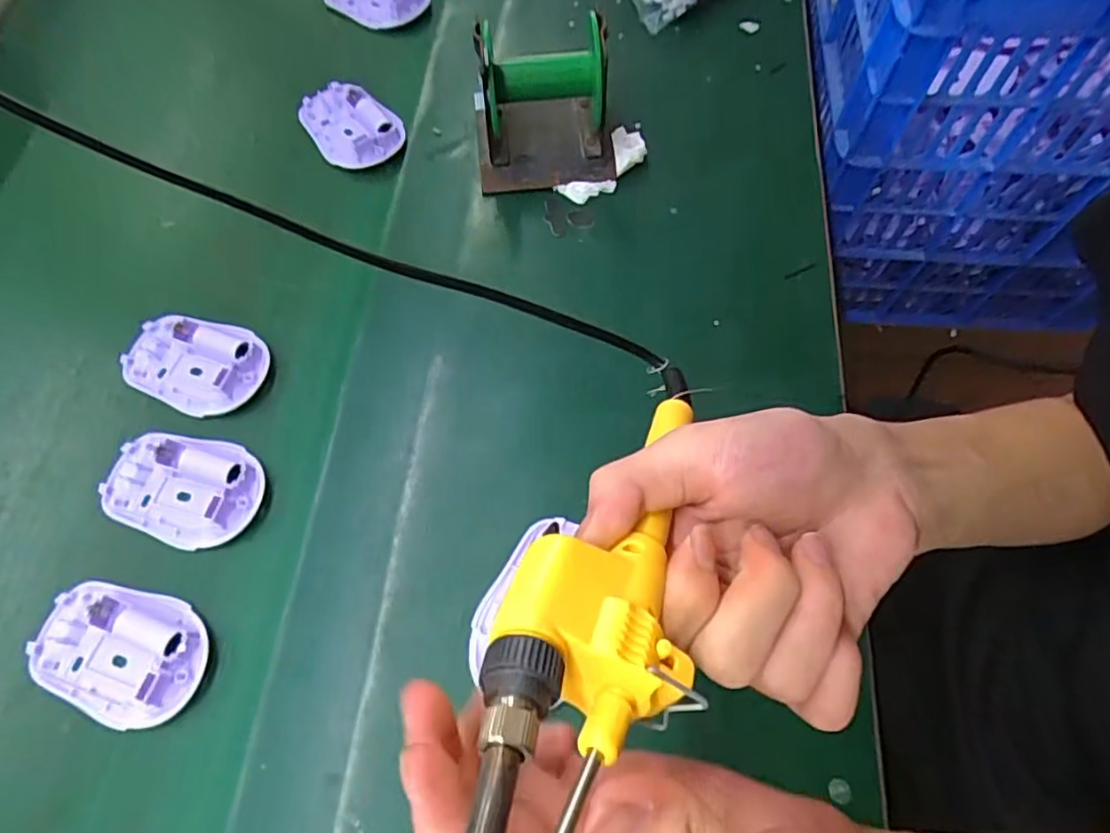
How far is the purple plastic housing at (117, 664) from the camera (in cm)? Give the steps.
Edges: (25, 653), (210, 653)
Actual size ≈ 9.5 cm
Size in the image = 210 − 25 = 185 px
Focal length ≈ 630 px
Distance from the camera = focal length × actual size ÷ size in the image = 630 × 9.5 ÷ 185 = 32.4 cm
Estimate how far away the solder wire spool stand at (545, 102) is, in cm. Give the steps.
Edges: (592, 10), (592, 182)
Actual size ≈ 11.8 cm
Size in the image = 182 − 10 = 172 px
Distance from the camera = focal length × actual size ÷ size in the image = 630 × 11.8 ÷ 172 = 43.2 cm
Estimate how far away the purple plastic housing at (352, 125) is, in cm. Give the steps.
Edges: (330, 82), (383, 164)
Actual size ≈ 7.4 cm
Size in the image = √((383 − 330)² + (164 − 82)²) = 98 px
Distance from the camera = focal length × actual size ÷ size in the image = 630 × 7.4 ÷ 98 = 47.6 cm
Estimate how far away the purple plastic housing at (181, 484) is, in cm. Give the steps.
Edges: (97, 491), (266, 491)
Actual size ≈ 9.7 cm
Size in the image = 266 − 97 = 169 px
Distance from the camera = focal length × actual size ÷ size in the image = 630 × 9.7 ÷ 169 = 36.2 cm
